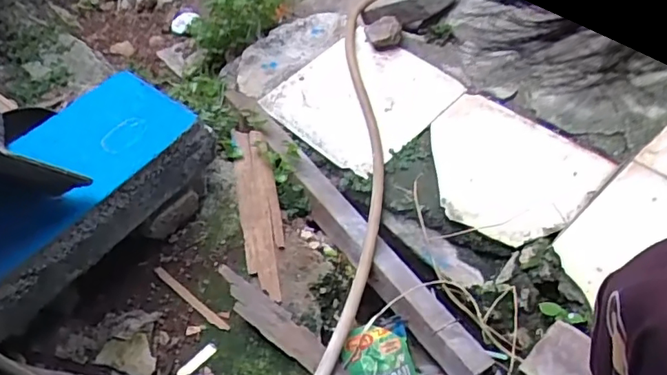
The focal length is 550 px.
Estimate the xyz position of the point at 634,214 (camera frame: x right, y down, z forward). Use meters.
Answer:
(0.431, 0.039, 0.783)

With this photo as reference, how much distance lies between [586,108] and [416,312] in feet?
1.513

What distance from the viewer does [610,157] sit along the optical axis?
86.9 centimetres

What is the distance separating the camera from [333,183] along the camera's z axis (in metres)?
0.942

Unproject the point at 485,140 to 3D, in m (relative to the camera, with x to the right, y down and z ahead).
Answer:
(0.262, -0.081, 0.943)

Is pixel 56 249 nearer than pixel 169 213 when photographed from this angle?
Yes

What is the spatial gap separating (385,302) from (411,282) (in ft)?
0.180

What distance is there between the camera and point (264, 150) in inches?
35.98

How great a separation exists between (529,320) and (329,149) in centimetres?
42.4

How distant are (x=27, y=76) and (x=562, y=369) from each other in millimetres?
1083

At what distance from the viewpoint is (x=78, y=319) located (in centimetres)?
74.8

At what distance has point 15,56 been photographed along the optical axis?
3.759ft

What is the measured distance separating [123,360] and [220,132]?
1.327 feet

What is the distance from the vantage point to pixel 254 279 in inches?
30.45

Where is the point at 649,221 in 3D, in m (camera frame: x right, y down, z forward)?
(0.443, 0.048, 0.768)

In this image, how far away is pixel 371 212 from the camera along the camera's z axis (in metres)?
0.858

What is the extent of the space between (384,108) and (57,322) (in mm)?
630

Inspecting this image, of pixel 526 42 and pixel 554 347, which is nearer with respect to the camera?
pixel 554 347

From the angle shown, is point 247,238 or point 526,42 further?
point 526,42

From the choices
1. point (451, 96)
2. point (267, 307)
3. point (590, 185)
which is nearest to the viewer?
point (267, 307)

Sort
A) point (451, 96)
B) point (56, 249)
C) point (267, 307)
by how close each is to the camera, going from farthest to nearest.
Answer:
1. point (451, 96)
2. point (267, 307)
3. point (56, 249)

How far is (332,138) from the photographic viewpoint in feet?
3.143

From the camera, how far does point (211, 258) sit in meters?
0.809
